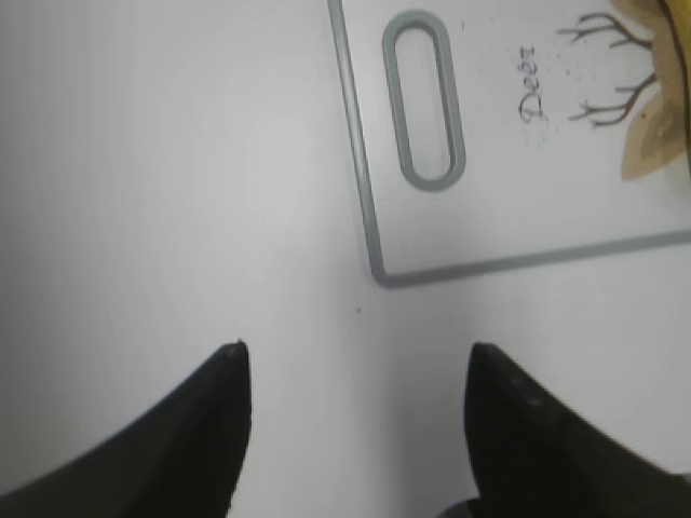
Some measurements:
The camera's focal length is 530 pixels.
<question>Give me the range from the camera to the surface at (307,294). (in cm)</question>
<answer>33.6 cm.</answer>
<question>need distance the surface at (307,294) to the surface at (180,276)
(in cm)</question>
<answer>8.0 cm.</answer>
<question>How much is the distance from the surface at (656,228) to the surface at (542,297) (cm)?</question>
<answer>8.0 cm.</answer>
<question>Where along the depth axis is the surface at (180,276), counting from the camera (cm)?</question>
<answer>33.4 cm.</answer>
